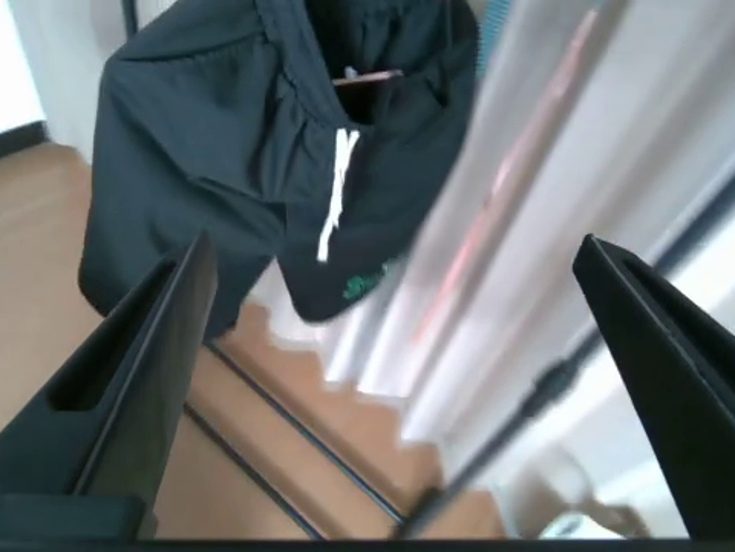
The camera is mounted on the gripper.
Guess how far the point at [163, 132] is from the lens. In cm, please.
43.3
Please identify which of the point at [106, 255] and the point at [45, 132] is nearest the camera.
point at [106, 255]
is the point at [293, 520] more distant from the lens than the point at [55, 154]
no
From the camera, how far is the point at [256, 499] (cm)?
114.2
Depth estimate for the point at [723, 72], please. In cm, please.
48.8
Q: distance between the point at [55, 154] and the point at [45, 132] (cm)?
8.3
